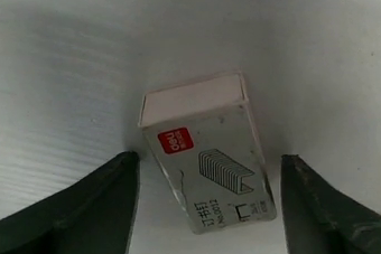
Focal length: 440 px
* **end effector tip to the small white staple box near (207, 166) distance:** 0.018 meters
